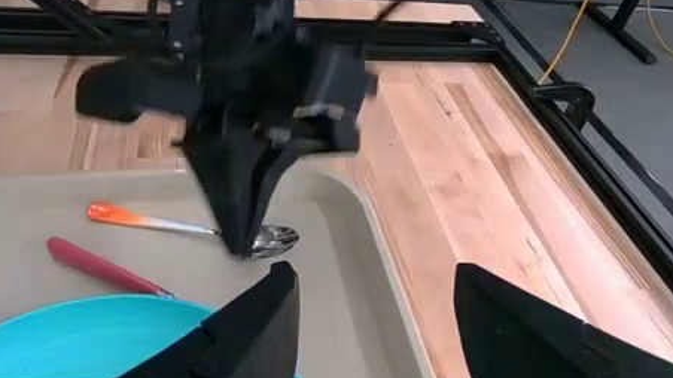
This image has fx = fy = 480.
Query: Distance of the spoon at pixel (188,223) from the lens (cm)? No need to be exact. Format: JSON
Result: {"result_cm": 40}
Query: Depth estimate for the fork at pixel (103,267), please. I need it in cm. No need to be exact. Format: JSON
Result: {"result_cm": 35}
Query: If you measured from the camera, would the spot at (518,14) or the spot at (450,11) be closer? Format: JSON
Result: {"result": "spot at (450,11)"}
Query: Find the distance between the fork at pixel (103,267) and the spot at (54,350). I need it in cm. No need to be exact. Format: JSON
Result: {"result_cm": 7}
